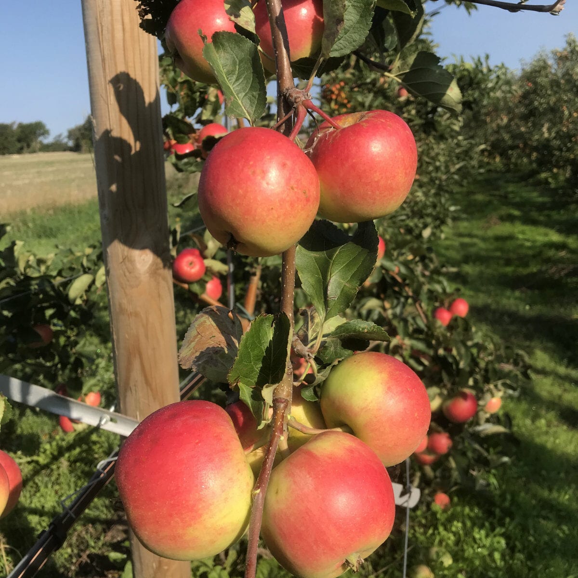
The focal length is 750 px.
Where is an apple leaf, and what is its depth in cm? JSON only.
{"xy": [334, 265], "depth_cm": 45.7}
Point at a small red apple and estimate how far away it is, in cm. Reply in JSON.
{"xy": [257, 191], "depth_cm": 36.0}
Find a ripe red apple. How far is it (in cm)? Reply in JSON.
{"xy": [185, 480], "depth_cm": 37.2}
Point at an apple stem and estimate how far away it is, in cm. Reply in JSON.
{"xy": [320, 113], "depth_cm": 38.0}
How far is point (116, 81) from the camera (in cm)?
59.8
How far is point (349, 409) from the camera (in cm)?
43.0
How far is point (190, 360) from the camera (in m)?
0.42
